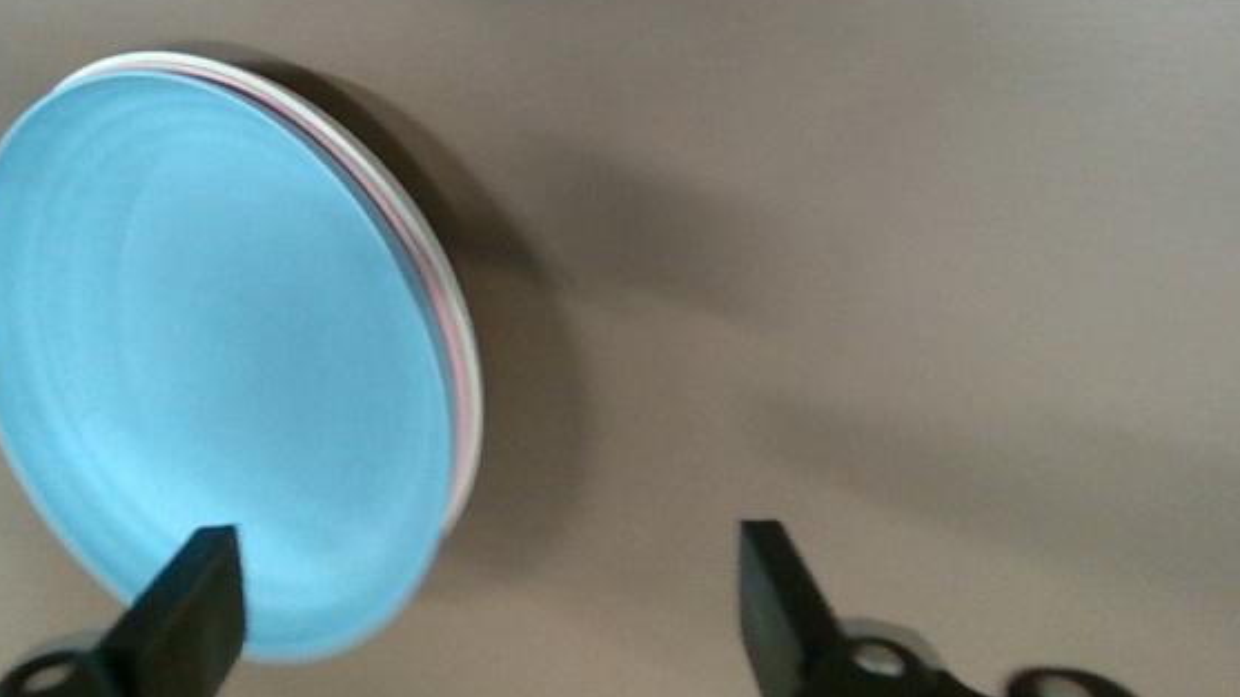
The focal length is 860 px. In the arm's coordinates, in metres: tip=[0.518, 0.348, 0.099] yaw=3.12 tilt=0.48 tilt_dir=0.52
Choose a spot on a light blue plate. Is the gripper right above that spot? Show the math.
Light blue plate: at (205, 339)
Spot straight below the gripper: (654, 311)
Gap right in the image ≈ -0.170 m
Gap up in the image ≈ -0.040 m
Image right, in the arm's axes = (cos(yaw), sin(yaw)) = (cos(3.12), sin(3.12)) = (-1.000, 0.022)
Image up, in the arm's axes = (-sin(yaw), cos(yaw)) = (-0.022, -1.000)
Move = gap right × image right + gap up × image up = -0.170 × (-1.000, 0.022) + (-0.040) × (-0.022, -1.000) = (0.171, 0.036) m
New position = tip + move = (0.518, 0.348) + (0.171, 0.036) = (0.689, 0.384) m
Length of the move = √(0.171² + 0.036²) = 0.175 m
Lined up (within 0.02 m)? 0.175 ≥ 0.02, so no
